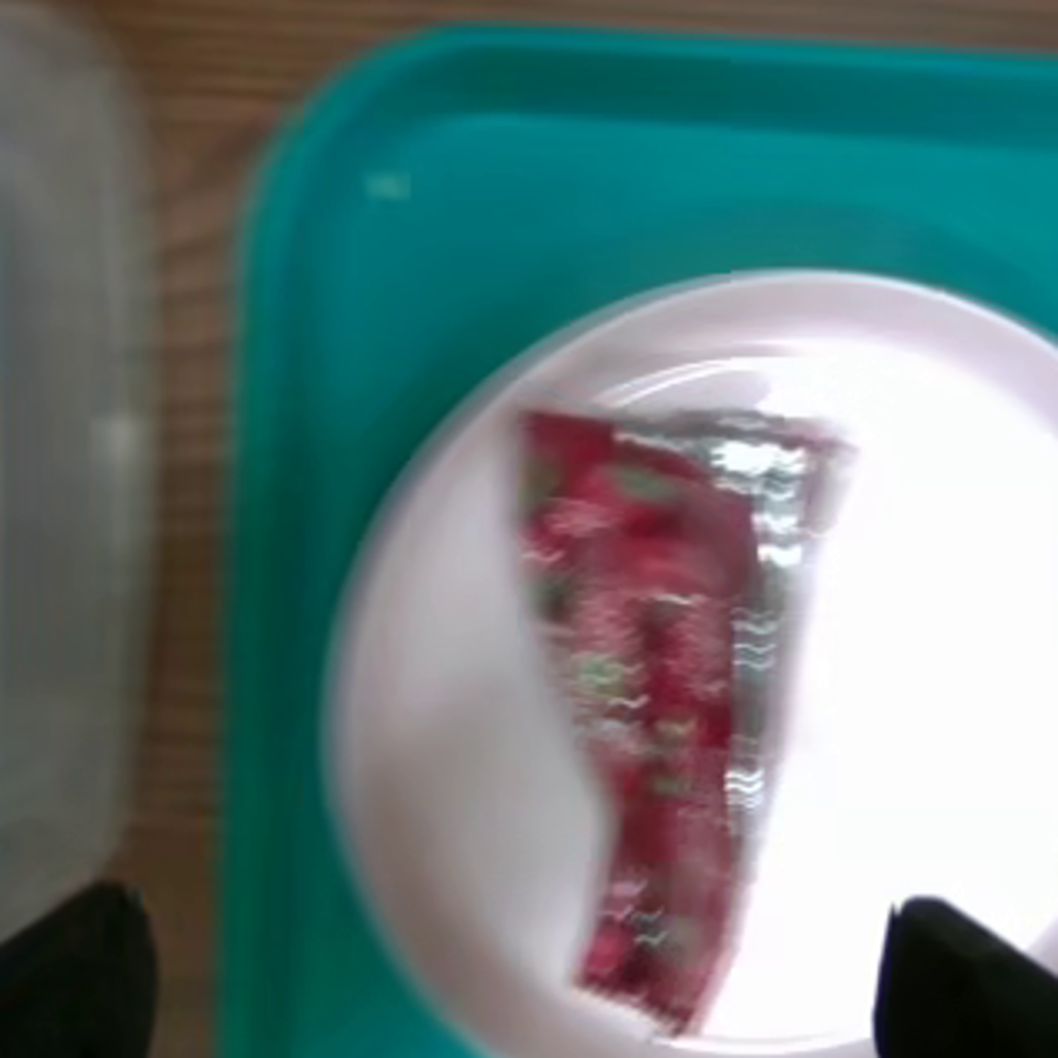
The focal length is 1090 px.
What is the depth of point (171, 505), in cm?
23.7
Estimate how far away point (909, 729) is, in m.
0.241
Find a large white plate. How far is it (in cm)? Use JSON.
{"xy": [1019, 692], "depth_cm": 23.7}
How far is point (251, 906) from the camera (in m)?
0.242
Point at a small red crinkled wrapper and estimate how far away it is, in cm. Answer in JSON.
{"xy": [669, 498], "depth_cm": 21.5}
